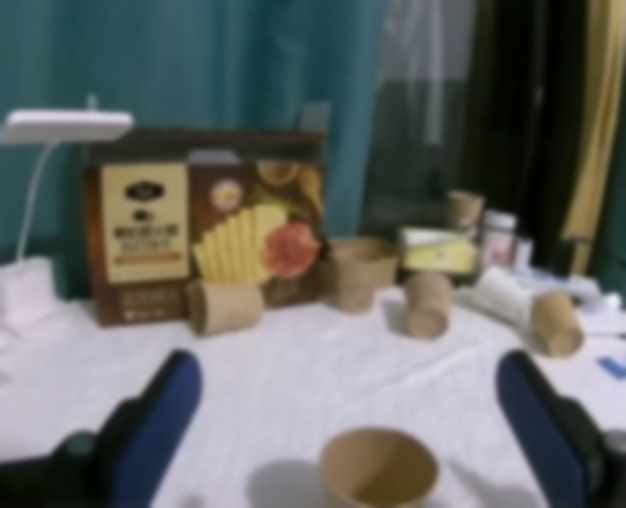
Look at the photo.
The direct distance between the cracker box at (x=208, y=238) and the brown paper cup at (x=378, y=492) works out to 38.0 cm.
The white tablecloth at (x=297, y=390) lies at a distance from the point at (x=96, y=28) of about 54.5 cm.
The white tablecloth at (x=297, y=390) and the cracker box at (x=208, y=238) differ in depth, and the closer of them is the white tablecloth.
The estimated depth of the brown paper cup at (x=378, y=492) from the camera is 27.0 cm.
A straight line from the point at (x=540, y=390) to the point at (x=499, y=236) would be 74.2 cm long.
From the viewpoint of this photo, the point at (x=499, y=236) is 76.0 cm away.
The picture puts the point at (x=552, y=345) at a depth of 48.1 cm.
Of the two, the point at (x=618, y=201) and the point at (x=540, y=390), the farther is the point at (x=618, y=201).
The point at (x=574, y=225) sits 101.1 cm from the camera.
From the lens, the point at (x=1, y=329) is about 43.5 cm away.
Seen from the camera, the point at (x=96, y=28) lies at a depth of 47.4 cm.
